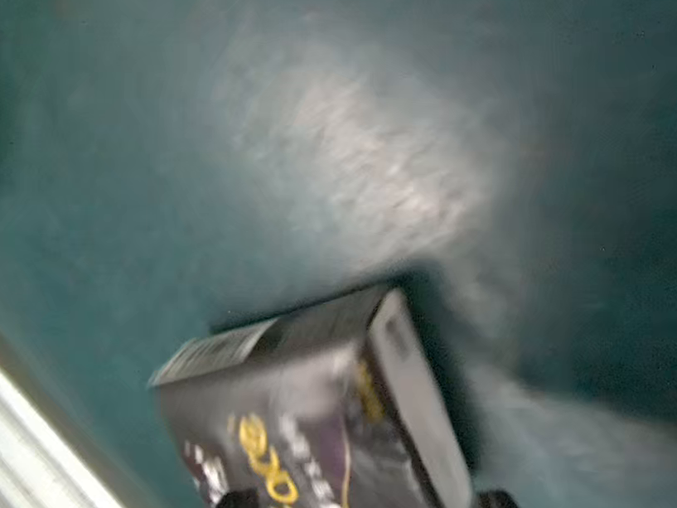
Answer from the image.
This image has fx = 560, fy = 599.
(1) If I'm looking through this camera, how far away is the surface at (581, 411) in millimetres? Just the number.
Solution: 110
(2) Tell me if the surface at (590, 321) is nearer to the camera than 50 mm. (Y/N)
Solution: N
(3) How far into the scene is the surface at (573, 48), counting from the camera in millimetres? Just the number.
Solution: 90
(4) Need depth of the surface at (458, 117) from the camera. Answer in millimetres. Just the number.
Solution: 103
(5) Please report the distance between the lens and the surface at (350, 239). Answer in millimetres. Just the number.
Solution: 122
